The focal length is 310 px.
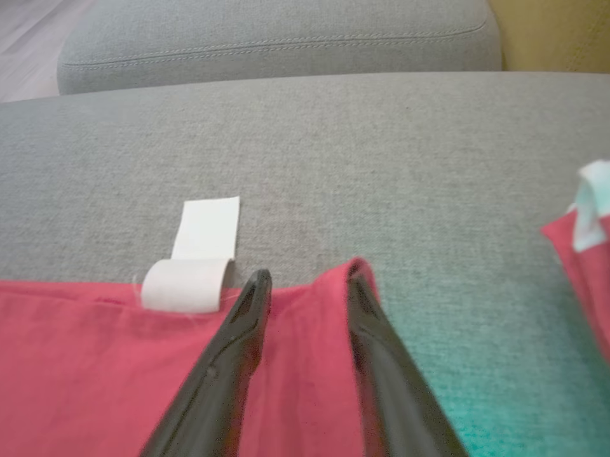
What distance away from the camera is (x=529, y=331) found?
0.099m

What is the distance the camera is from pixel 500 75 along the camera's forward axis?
21.6 centimetres

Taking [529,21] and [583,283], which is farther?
[529,21]

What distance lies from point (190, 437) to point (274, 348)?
45 mm

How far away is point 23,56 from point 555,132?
5.780 ft

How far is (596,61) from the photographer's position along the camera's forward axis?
0.293 metres

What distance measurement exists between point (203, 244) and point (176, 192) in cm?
3.7

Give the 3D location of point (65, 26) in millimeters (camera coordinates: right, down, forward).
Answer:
(-1042, -879, 1371)

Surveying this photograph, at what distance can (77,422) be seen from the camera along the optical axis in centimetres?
8.5

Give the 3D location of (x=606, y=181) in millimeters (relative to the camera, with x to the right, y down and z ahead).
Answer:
(75, -12, 77)

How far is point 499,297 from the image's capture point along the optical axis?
0.106m

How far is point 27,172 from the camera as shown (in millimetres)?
170

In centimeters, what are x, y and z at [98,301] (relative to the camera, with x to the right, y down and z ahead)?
(-7.1, 2.5, 10.5)

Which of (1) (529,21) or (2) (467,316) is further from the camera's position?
(1) (529,21)

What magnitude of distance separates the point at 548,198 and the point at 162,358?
16.3 cm

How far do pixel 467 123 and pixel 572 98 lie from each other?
0.079 metres

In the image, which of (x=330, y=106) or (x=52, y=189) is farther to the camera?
(x=330, y=106)

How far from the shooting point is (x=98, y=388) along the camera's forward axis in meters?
0.091

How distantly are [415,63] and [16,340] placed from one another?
38.3cm

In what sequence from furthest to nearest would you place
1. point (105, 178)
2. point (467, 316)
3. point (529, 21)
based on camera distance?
point (529, 21), point (105, 178), point (467, 316)

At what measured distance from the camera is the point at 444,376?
0.092 metres

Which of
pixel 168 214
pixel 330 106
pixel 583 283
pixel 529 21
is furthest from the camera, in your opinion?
pixel 529 21

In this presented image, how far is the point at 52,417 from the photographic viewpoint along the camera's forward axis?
0.283 ft
